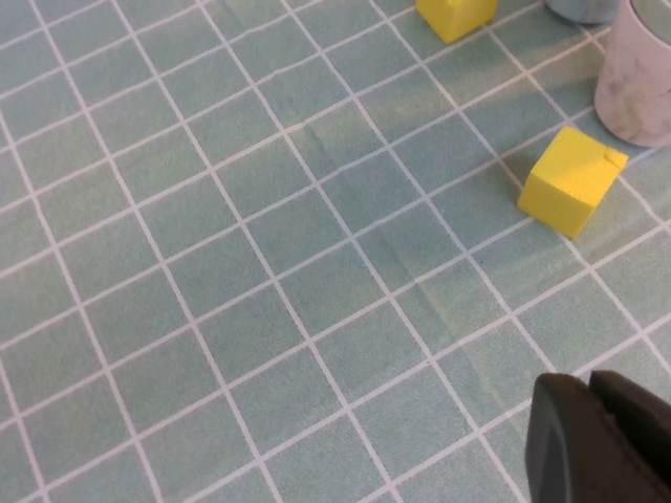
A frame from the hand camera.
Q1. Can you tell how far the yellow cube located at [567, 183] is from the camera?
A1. Approximately 311 millimetres.

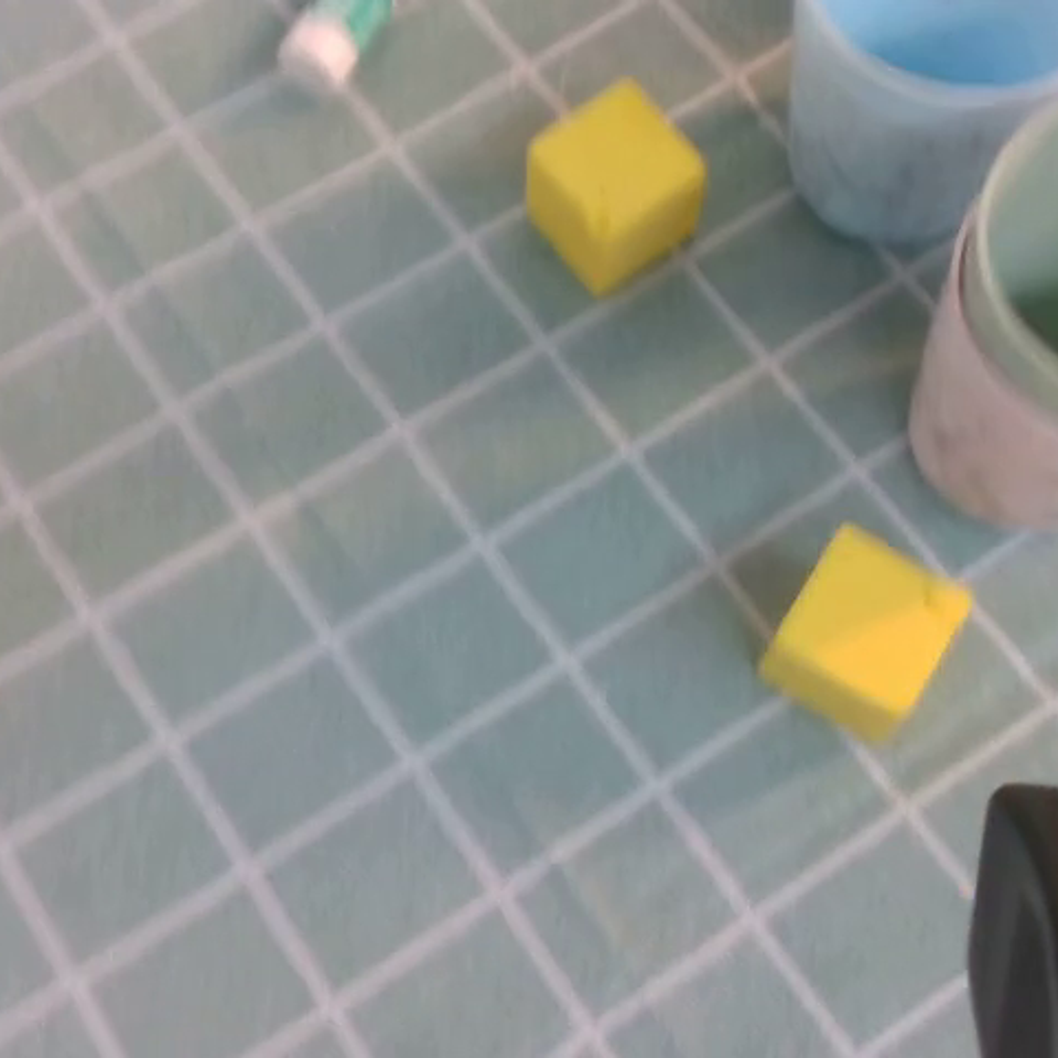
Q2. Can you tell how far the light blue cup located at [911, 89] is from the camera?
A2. Approximately 306 millimetres.

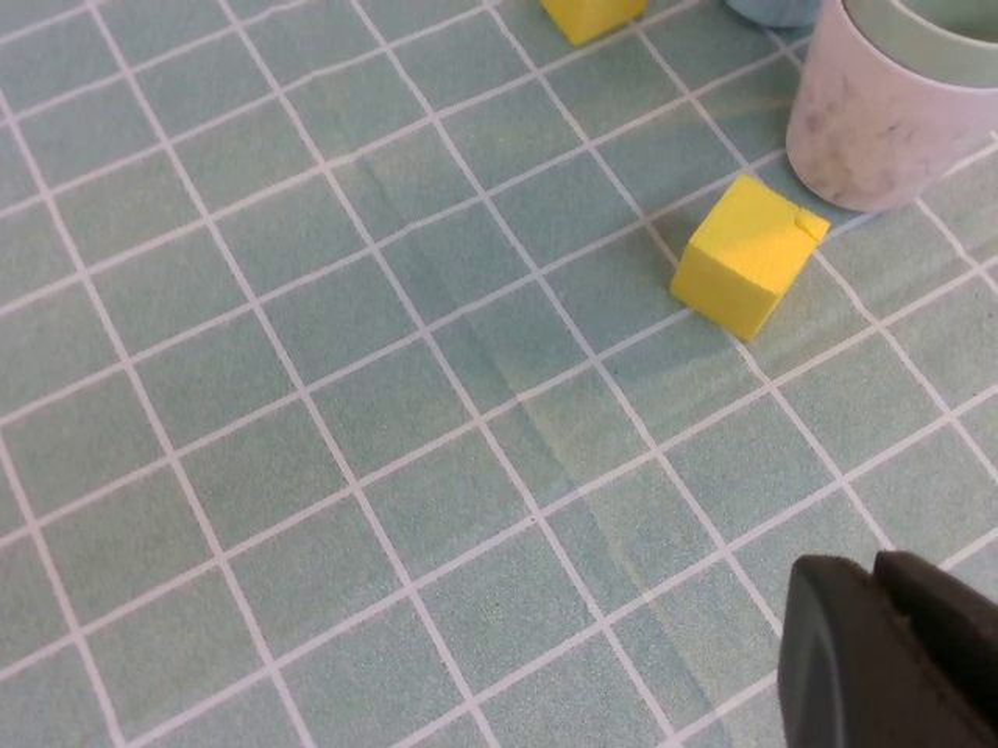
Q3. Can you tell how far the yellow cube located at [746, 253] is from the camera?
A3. Approximately 316 millimetres.

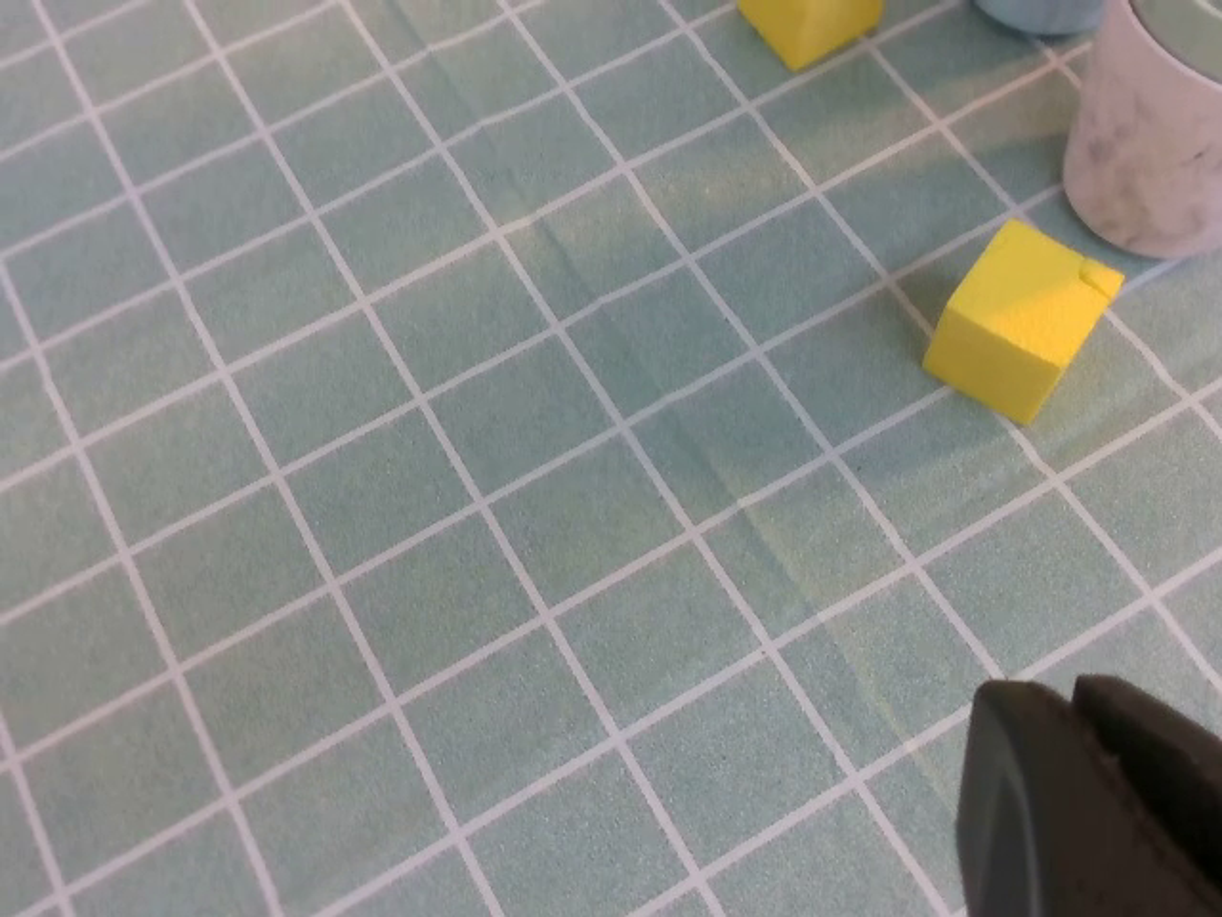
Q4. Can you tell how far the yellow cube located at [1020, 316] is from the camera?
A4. Approximately 313 millimetres.

